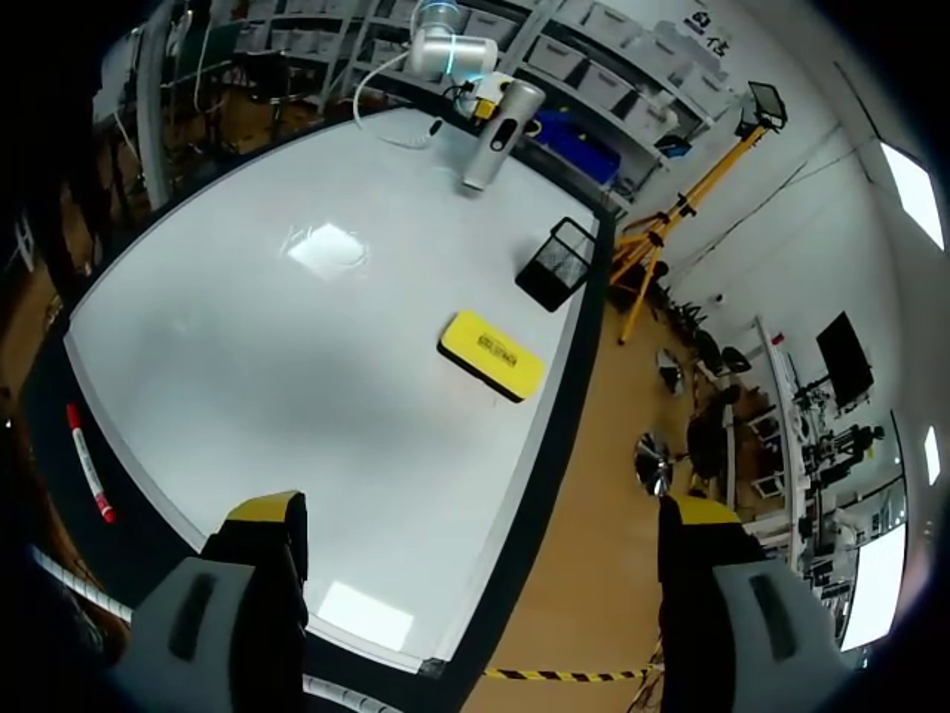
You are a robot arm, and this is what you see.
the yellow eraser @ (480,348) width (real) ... 2.1in
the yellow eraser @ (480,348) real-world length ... 4.4in
